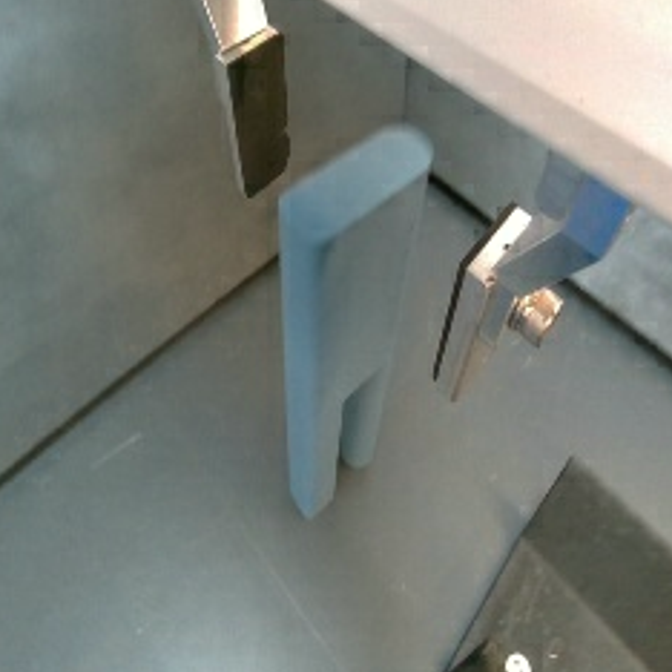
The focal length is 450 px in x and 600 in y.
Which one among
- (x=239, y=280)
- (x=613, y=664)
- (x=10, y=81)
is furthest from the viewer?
(x=239, y=280)

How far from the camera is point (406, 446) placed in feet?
0.861

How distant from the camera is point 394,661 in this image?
0.684 ft

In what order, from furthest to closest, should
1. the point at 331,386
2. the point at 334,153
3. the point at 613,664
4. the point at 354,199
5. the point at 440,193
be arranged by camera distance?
the point at 440,193, the point at 334,153, the point at 613,664, the point at 331,386, the point at 354,199

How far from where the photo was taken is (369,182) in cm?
13.5

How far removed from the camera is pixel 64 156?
245 mm

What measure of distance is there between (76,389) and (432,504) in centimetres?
20.8

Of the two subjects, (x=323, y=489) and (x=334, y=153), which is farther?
(x=334, y=153)

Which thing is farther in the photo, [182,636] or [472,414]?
[472,414]

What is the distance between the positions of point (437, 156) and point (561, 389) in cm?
17.0

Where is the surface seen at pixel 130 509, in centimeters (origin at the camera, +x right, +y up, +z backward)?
(-11.0, -7.0, -23.5)

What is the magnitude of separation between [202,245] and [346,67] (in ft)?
0.516

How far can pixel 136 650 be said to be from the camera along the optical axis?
0.670 ft

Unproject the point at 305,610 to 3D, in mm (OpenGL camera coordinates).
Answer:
(-15, -101, -217)

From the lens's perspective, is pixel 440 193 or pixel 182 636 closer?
pixel 182 636

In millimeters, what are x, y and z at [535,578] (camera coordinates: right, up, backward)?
(100, -91, -223)

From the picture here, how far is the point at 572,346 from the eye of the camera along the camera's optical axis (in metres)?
0.305

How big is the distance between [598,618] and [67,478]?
0.280 meters

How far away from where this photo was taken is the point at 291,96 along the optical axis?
323mm

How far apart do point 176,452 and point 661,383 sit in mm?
308

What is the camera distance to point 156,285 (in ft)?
0.903

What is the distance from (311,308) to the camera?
5.46 inches

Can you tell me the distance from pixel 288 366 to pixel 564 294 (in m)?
0.244
